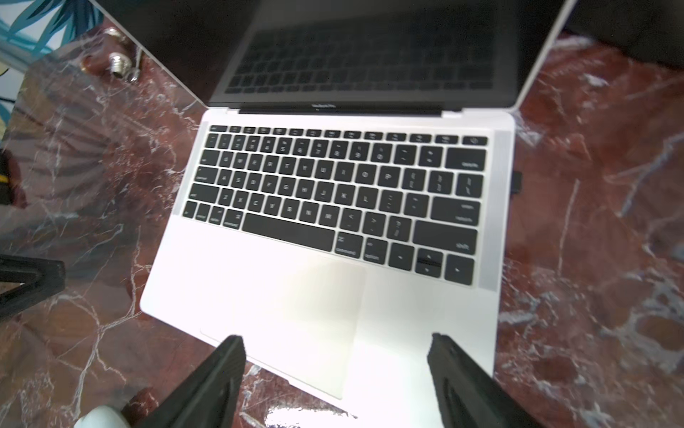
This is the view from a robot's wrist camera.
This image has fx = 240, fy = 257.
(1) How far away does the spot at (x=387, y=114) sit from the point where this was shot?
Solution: 0.206 m
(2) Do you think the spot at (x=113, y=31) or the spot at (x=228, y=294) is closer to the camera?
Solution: The spot at (x=228, y=294)
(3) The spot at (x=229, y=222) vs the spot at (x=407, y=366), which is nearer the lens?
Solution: The spot at (x=407, y=366)
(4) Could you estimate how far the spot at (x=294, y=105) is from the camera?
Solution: 0.237 m
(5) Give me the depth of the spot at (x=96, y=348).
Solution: 0.259 m
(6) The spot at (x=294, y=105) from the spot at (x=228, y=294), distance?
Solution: 0.176 m
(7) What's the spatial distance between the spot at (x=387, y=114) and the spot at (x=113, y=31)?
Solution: 0.453 m
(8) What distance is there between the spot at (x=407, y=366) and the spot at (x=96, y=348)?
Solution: 0.325 m
